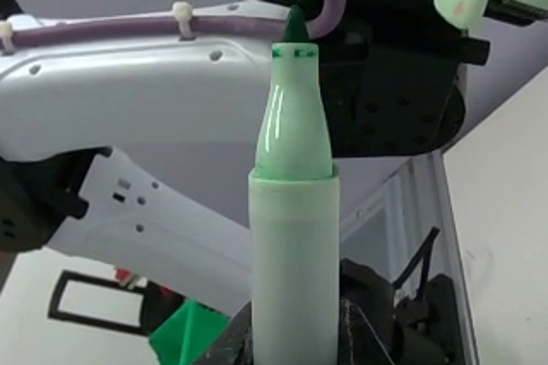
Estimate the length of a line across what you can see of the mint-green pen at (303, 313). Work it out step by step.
Real span ~ 1.4 cm
Endpoints: (252, 313), (338, 313)
Span in the image = 338 - 252 = 86 px
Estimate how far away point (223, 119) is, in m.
0.313
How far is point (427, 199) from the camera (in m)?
0.728
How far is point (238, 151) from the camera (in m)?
0.786
